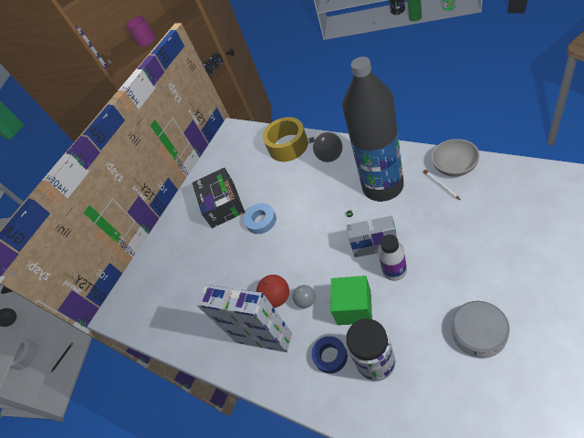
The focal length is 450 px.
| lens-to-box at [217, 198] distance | 0.990 metres. |
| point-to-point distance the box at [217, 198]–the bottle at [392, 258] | 0.414 metres. |
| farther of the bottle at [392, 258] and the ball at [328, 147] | The ball. |
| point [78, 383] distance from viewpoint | 1.830 metres. |
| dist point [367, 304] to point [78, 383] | 1.545 metres. |
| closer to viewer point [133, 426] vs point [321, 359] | Point [321, 359]. |
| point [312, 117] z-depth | 2.349 metres. |
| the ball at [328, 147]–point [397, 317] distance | 0.396 metres. |
